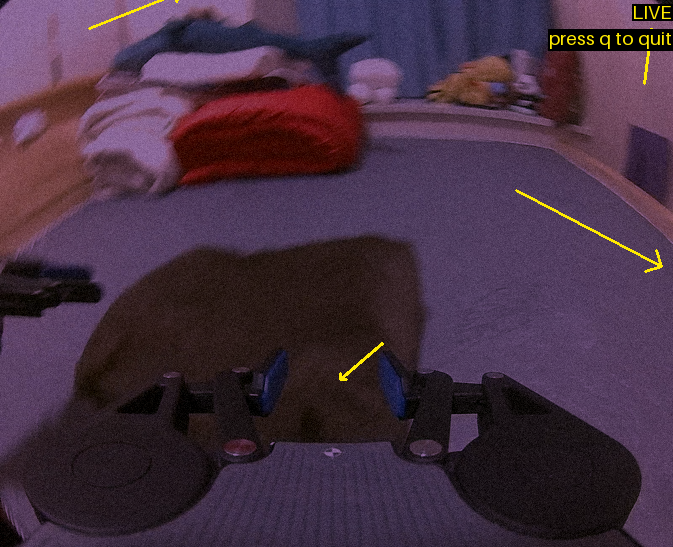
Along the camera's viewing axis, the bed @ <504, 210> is 594 millimeters out.
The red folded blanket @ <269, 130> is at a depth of 796 millimeters.
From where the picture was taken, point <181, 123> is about 892 millimeters away.
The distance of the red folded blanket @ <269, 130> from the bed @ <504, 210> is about 642 millimeters.
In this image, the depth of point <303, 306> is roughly 294 millimeters.
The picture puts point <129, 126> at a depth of 898 millimeters.
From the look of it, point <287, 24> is 1476 millimeters from the camera.
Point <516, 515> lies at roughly 35 millimeters from the camera.
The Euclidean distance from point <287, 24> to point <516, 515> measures 2238 millimeters.
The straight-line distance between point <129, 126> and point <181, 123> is 251 millimeters.
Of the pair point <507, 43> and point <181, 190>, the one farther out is point <507, 43>.
